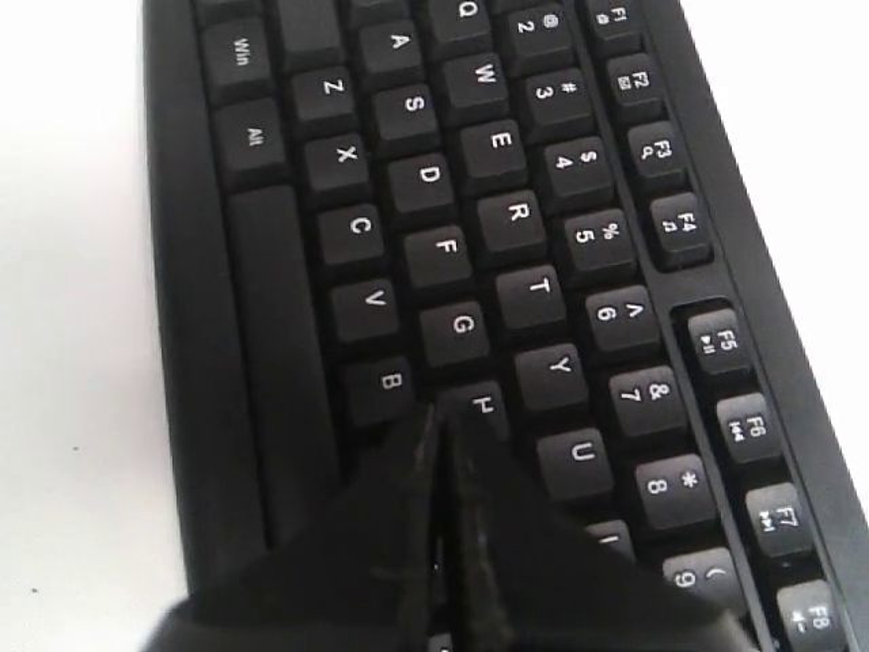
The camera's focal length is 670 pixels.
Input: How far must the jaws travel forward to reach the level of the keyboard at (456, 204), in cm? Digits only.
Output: 6.1
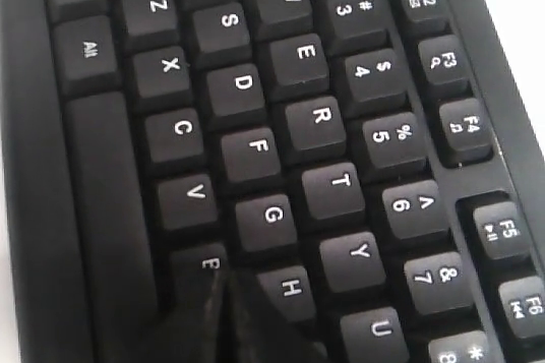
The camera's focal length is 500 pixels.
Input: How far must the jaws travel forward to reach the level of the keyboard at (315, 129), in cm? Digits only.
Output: 3.2
